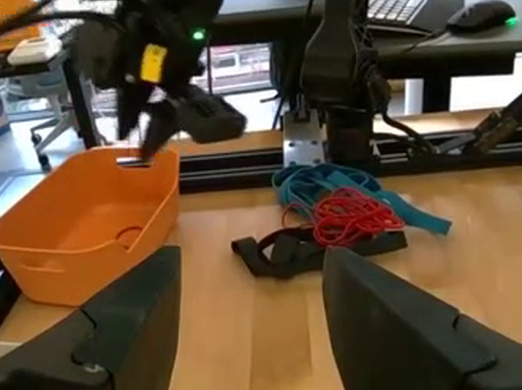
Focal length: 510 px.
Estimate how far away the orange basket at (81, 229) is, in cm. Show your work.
Actual span ≈ 21.7 cm
Opposite edges: (12, 275), (177, 158)
Span in pixels = √((177 - 12)² + (275 - 158)²) = 202 px
Distance from the camera = focal length × actual span / span in pixels = 510 × 21.7 / 202 = 54.8 cm
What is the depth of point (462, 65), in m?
0.795
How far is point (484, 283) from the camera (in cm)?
42.9
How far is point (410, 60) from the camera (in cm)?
80.7
